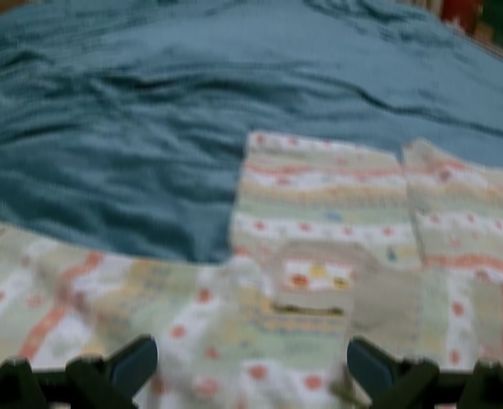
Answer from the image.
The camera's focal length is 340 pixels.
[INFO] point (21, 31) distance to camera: 88.8 cm
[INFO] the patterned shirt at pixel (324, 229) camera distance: 25.7 cm
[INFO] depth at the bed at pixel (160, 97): 45.8 cm
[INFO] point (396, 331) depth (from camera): 16.7 cm
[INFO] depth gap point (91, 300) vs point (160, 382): 2.9 cm
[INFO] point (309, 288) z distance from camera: 20.5 cm
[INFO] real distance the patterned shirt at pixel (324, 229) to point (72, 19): 121.8 cm
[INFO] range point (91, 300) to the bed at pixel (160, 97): 35.3 cm
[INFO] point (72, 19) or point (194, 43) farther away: Point (72, 19)
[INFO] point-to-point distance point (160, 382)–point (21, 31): 129.4 cm
